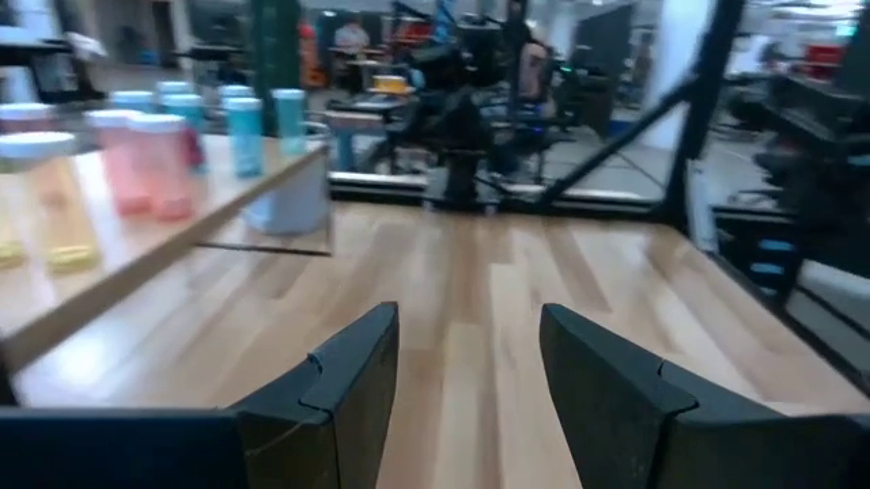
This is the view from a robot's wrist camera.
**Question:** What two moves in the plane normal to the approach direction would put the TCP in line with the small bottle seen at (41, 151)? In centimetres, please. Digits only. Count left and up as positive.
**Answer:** (18.1, 3.0)

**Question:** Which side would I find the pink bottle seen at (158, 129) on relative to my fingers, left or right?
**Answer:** left

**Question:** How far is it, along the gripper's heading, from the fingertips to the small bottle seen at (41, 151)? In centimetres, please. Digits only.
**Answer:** 9.4

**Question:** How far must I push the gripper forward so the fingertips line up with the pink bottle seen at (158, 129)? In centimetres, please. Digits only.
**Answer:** 16.2

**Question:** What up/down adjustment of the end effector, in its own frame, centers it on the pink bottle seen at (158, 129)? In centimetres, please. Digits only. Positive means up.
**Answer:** 3.4

